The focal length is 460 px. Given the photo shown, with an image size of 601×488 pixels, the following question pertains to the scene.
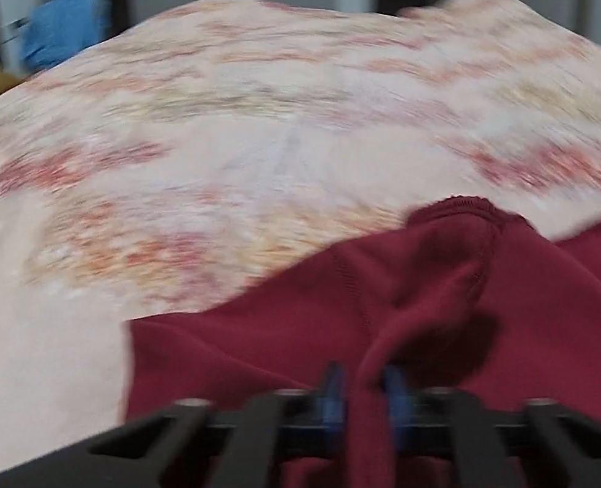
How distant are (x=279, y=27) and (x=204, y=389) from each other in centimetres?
120.2

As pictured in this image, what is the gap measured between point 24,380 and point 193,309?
10.4cm

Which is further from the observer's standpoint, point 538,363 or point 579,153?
point 579,153

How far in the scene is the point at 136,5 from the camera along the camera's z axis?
2.418 meters

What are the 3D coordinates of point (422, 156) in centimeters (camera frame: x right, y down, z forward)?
(11.1, -8.1, 40.5)

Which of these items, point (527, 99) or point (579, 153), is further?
point (527, 99)

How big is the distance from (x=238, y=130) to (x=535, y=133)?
12.65 inches

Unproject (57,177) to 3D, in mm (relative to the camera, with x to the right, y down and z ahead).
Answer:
(-252, -69, 419)

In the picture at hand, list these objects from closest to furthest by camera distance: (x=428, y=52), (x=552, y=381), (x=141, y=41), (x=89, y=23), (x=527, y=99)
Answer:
(x=552, y=381) < (x=527, y=99) < (x=428, y=52) < (x=141, y=41) < (x=89, y=23)

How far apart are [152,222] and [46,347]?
131 millimetres

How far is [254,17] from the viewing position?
1324 mm

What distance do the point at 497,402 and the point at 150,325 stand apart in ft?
0.495

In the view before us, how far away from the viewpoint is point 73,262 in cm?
28.2

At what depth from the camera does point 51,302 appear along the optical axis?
0.247 metres

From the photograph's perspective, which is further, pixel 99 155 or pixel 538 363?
pixel 99 155

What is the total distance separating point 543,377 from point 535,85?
568mm

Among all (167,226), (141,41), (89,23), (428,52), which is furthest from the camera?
(89,23)

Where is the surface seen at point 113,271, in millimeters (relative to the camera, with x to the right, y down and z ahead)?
(-119, 16, 272)

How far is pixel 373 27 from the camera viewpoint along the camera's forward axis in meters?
1.123

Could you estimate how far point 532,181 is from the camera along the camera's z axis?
36.2 centimetres

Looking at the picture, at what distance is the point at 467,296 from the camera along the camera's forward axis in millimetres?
174

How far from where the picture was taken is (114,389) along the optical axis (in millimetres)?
195

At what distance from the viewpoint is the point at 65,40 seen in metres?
2.026
